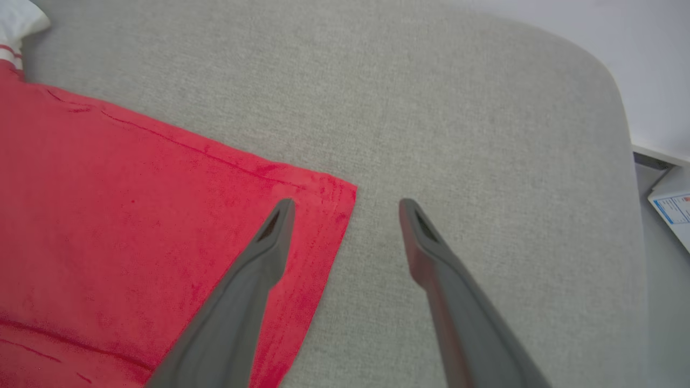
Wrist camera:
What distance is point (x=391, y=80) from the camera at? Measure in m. 0.22 m
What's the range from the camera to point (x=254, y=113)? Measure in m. 0.20 m
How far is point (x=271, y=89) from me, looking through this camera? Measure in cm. 21 cm
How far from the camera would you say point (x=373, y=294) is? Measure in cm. 17 cm
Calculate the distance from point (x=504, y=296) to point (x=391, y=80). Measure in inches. 7 in
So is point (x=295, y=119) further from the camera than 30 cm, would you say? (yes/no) no
